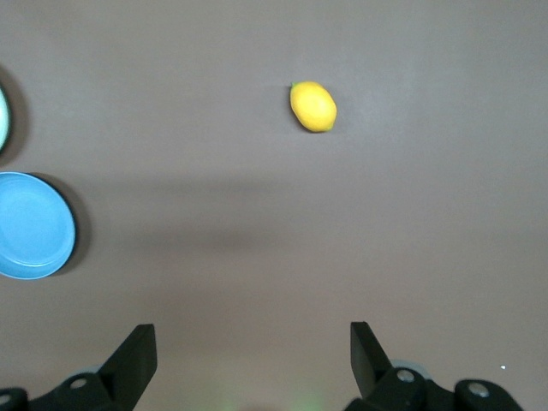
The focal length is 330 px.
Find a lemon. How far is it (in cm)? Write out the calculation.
Pixel: (312, 104)
Endpoints: (313, 81), (313, 131)
Apparent size = 131 - 81 = 50 px
Real size: about 7.5 cm
Distance from the camera = focal length * real size / apparent size = 330 * 7.5 / 50 = 49.5 cm
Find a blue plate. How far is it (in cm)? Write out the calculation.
Pixel: (37, 222)
Endpoints: (37, 178), (37, 278)
Apparent size = 278 - 178 = 100 px
Real size: about 18.9 cm
Distance from the camera = focal length * real size / apparent size = 330 * 18.9 / 100 = 62.4 cm
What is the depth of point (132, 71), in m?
0.552
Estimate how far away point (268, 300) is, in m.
0.630
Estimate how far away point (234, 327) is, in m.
0.644
